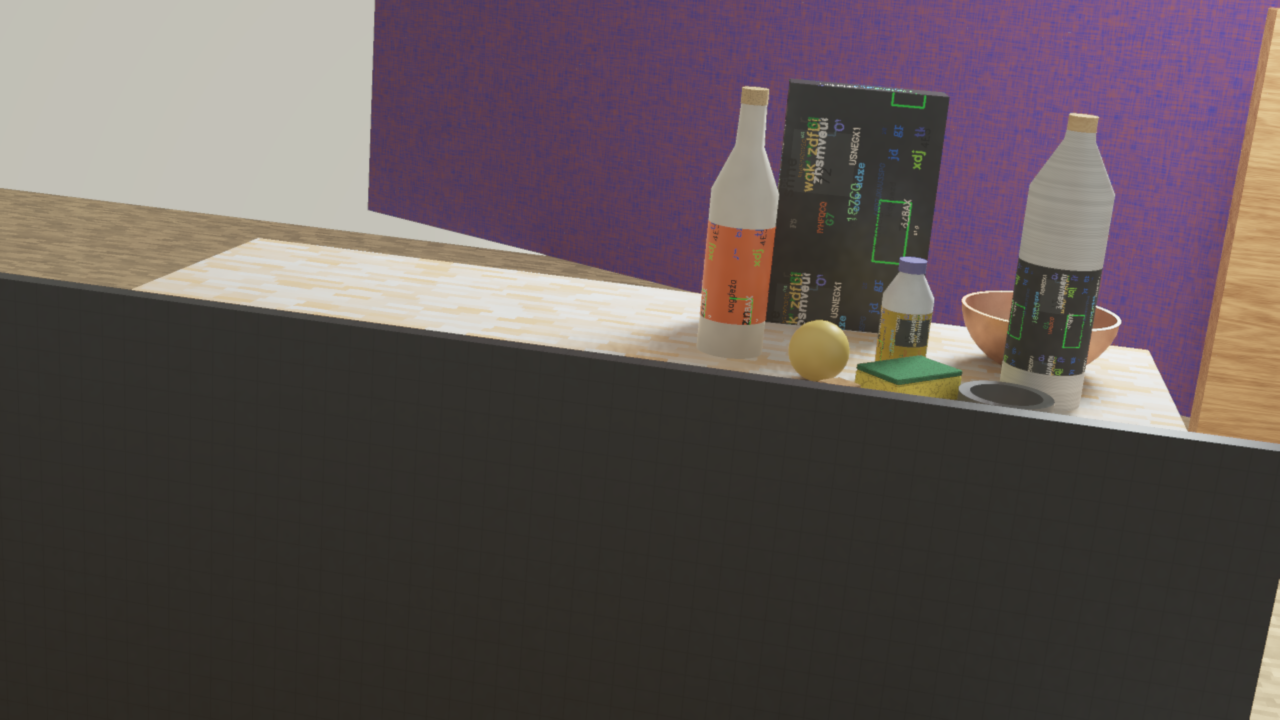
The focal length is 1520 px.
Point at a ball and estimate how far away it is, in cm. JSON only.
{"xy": [818, 350], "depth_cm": 163.2}
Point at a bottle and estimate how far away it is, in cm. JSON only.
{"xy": [740, 241], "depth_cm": 169.5}
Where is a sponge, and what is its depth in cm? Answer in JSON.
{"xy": [910, 377], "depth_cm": 157.3}
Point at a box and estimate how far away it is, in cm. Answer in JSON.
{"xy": [852, 198], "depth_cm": 185.9}
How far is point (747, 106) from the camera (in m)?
1.680
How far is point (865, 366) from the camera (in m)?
1.600
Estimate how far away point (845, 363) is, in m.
1.652
